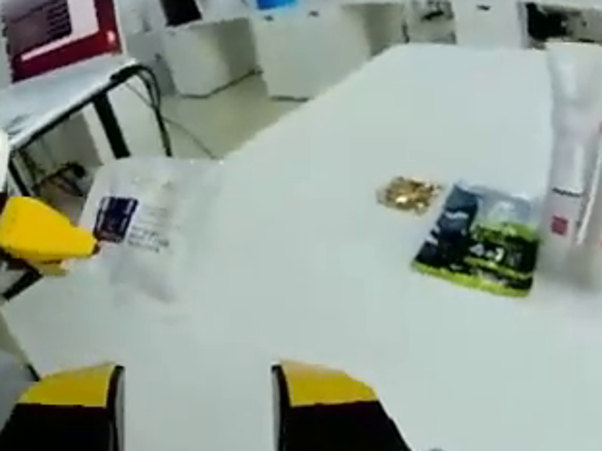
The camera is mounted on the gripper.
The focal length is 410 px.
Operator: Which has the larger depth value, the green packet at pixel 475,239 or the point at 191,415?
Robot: green packet at pixel 475,239
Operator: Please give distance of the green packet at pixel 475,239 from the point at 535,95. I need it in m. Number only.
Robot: 0.460
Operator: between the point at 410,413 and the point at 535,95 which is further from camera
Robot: point at 535,95
